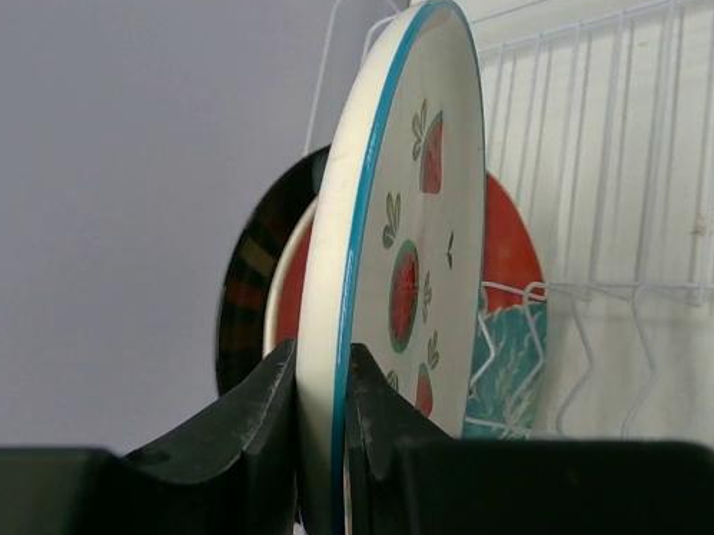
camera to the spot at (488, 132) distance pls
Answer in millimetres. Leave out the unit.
455
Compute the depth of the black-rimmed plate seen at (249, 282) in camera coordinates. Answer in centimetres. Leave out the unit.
25.9
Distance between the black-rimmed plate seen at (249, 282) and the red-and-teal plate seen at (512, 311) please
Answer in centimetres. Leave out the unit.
17.5
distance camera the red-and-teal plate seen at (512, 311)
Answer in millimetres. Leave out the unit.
351
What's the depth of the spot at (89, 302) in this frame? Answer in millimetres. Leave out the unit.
345
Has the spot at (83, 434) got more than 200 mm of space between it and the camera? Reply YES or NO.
YES.
